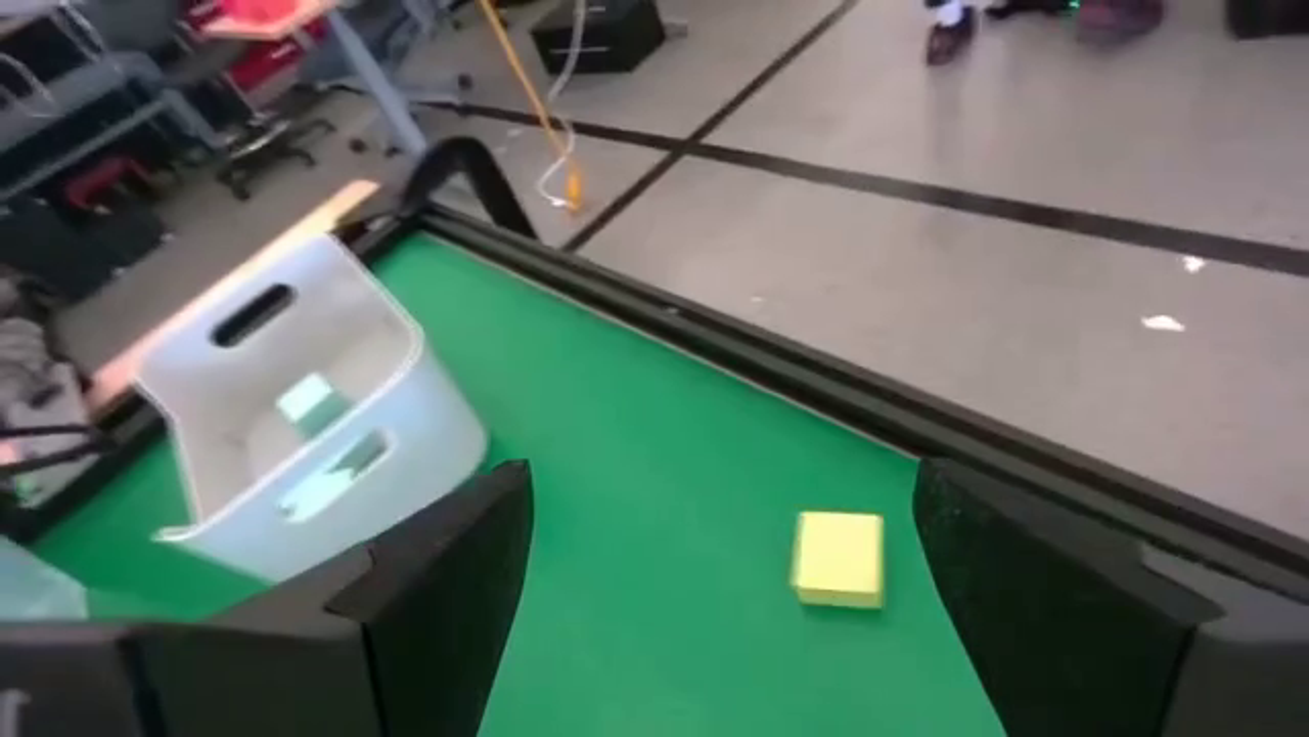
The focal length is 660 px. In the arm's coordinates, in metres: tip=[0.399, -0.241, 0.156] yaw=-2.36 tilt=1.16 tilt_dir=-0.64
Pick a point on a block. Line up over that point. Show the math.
Block: at (837, 557)
Spot straight below the gripper: below the image
Error right in the image ≈ 0.009 m
Error up in the image ≈ 0.057 m
Image right, in the arm's axes = (cos(yaw), sin(yaw)) = (cos(-2.36), sin(-2.36)) = (-0.710, -0.704)
Image up, in the arm's axes = (-sin(yaw), cos(yaw)) = (0.704, -0.710)
Move = error right * image right + error up * image up = 0.009 * (-0.710, -0.704) + 0.057 * (0.704, -0.710) = (0.034, -0.047) m
Target = tip + move = (0.399, -0.241) + (0.034, -0.047) = (0.433, -0.288) m
Length of the move = sqrt(0.034^2 + (-0.047)^2) = 0.058 m
Already lined up (within 0.02 m)? 0.058 >= 0.02, so no
